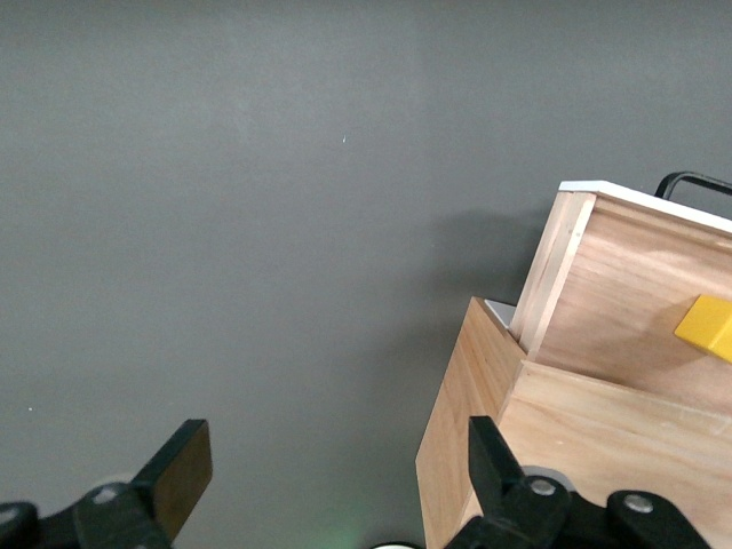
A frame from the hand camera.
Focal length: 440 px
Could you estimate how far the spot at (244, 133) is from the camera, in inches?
20.8 inches or so.

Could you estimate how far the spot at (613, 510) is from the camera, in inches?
3.9 inches or so.

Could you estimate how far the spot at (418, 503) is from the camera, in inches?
25.8 inches or so.

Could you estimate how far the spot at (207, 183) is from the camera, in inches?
21.5 inches or so.

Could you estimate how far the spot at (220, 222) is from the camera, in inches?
21.9 inches or so.

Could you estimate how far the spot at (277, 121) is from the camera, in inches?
20.7 inches or so.

